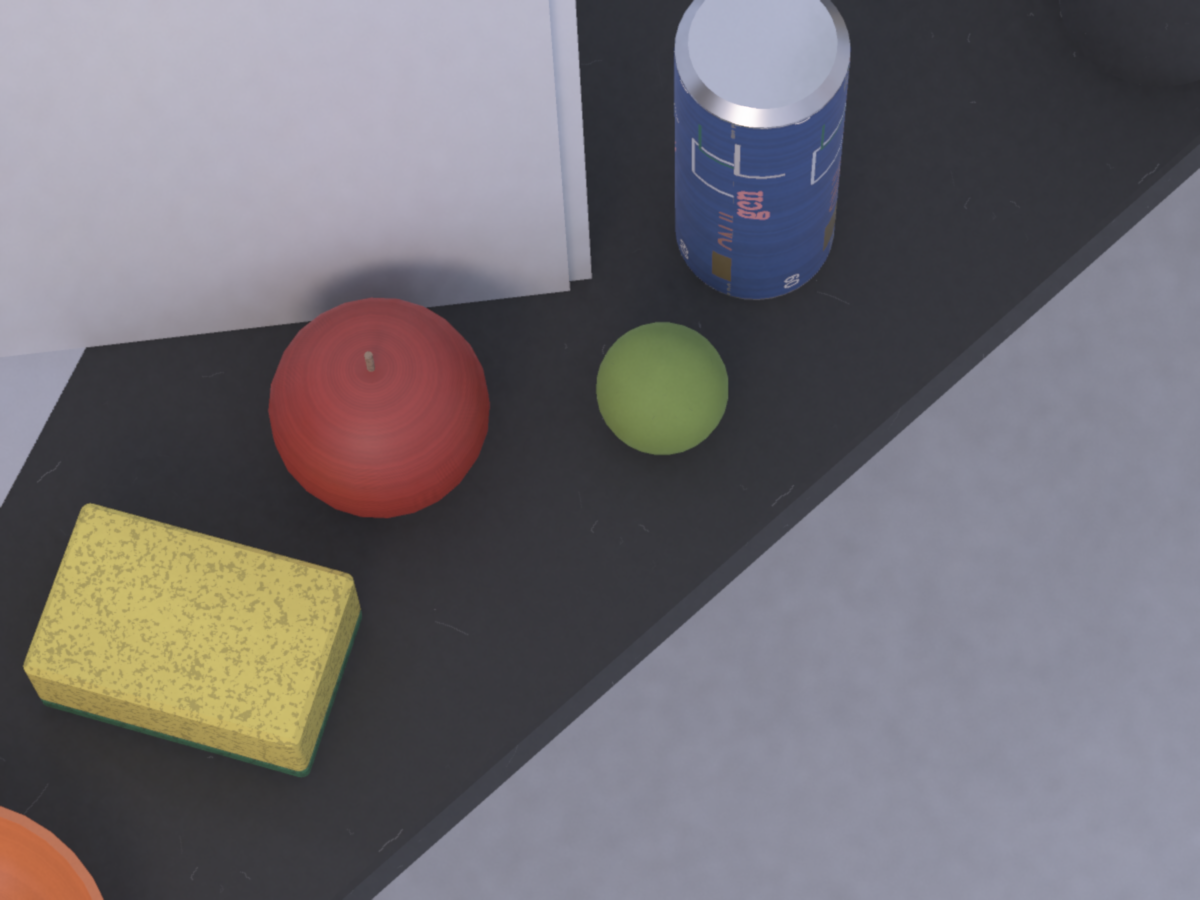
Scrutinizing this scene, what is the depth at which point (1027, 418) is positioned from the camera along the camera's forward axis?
190.7cm

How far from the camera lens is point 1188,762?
1.833 m

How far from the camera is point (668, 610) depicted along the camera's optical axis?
3.735ft

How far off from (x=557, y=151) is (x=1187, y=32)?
0.219m

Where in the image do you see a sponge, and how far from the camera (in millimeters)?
(194,639), 1098 millimeters

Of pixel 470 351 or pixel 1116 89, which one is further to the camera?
pixel 1116 89

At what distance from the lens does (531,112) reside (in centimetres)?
105.6

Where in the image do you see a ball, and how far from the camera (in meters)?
(662, 388), 1.121 meters

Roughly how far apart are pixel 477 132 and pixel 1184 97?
0.898 feet

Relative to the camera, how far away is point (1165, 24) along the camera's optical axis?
44.97 inches

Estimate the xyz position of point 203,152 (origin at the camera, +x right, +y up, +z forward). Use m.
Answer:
(-0.119, 0.089, 1.055)

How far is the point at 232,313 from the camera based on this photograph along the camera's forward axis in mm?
1164

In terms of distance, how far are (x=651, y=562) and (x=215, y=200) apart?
185 millimetres

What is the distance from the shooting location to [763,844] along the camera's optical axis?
182.2cm

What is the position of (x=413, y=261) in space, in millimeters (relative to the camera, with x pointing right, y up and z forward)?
(-60, 61, 1143)

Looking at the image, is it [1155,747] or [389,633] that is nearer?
[389,633]

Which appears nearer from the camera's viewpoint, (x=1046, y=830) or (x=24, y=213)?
(x=24, y=213)

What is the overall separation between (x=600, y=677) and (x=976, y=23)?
0.267 meters

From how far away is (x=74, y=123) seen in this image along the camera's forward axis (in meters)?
1.029
